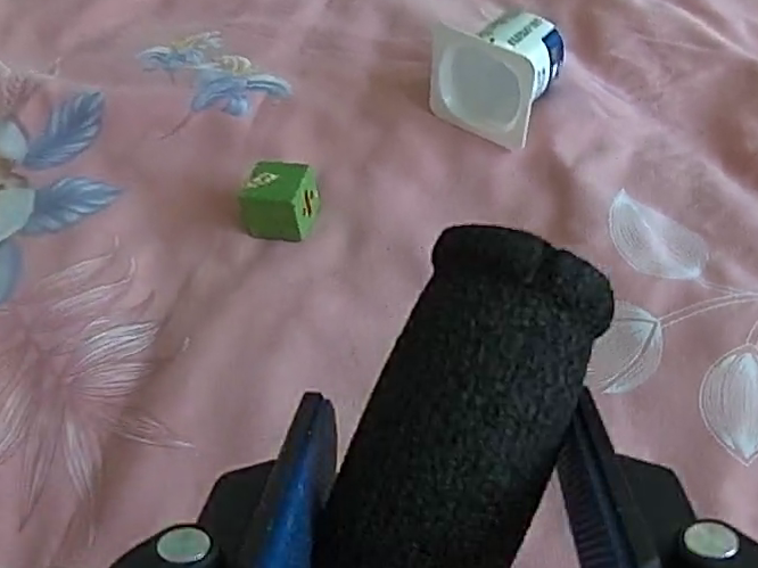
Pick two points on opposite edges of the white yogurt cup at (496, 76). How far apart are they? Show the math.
True span: about 7.2 cm
Endpoints: (493, 143), (499, 17)
Apparent span = sqrt((499 - 493)^2 + (143 - 17)^2) = 126 px
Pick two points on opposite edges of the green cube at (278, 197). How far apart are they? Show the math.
True span: about 4.0 cm
Endpoints: (276, 240), (281, 161)
Apparent span = sqrt((281 - 276)^2 + (240 - 161)^2) = 79 px
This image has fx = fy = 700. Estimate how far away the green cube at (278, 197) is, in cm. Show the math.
Depth = focal length * true span / apparent span = 700 * 4.0 / 79 = 35.4 cm
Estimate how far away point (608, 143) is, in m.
0.387
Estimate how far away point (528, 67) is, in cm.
34.8
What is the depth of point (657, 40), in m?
0.444
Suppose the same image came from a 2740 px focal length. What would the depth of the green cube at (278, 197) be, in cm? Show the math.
Depth = focal length * true span / apparent span = 2740 * 4.0 / 79 = 138.7 cm
